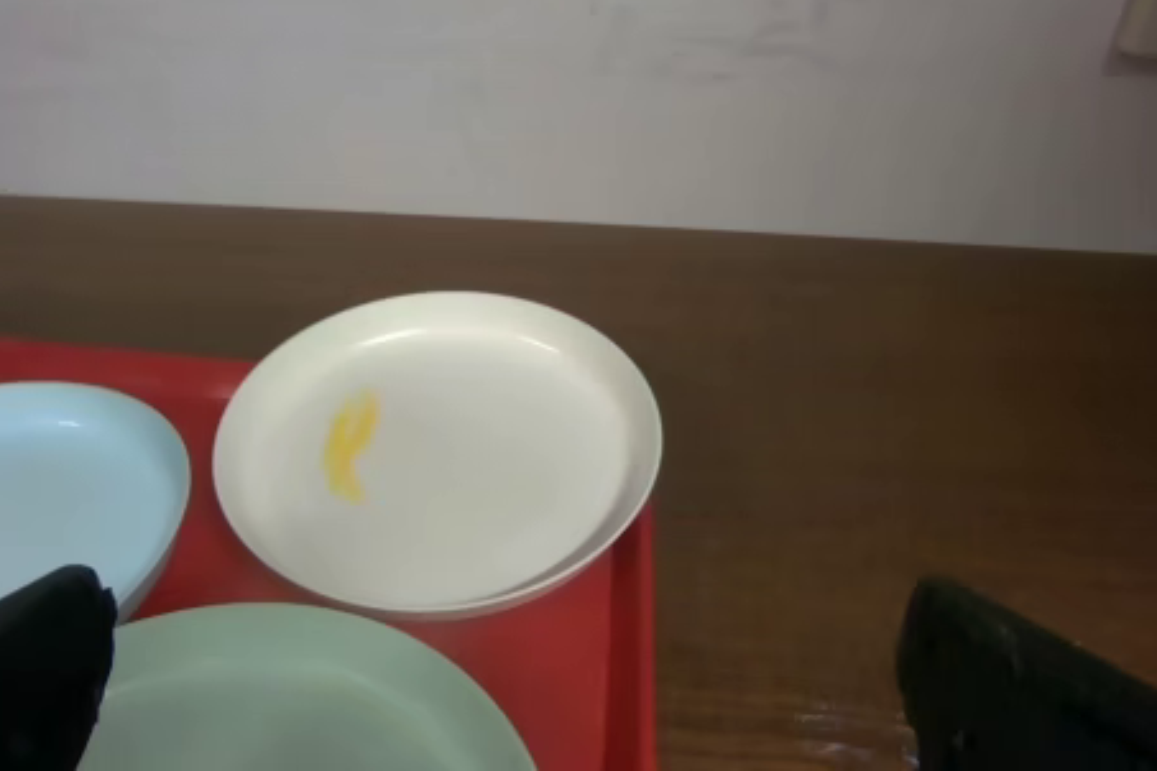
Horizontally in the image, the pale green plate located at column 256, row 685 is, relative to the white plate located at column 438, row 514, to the left.
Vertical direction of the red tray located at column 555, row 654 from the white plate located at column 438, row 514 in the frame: down
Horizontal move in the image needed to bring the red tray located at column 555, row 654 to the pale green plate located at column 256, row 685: left.
